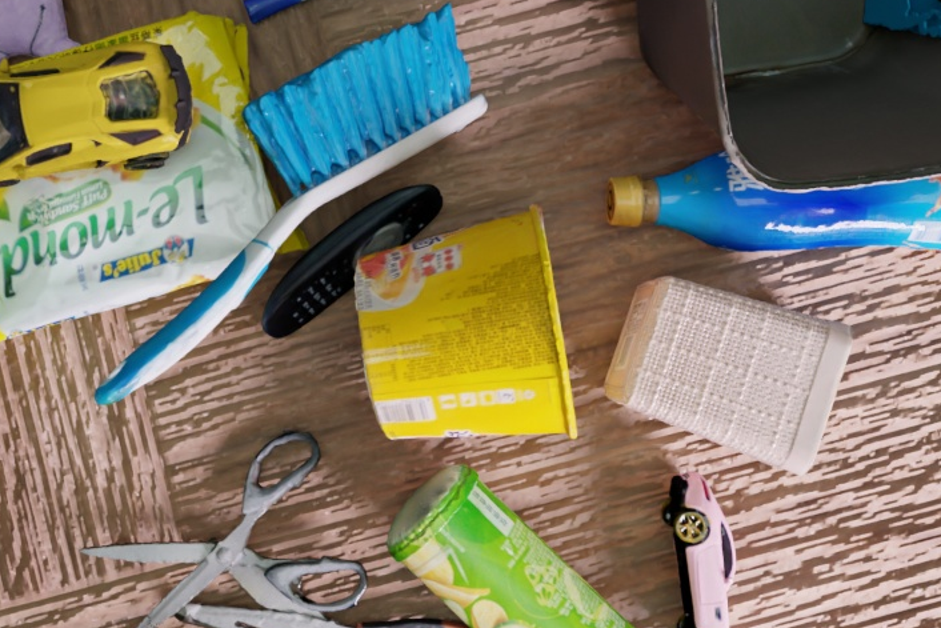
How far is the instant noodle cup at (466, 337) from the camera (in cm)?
70.7
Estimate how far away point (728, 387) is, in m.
0.68
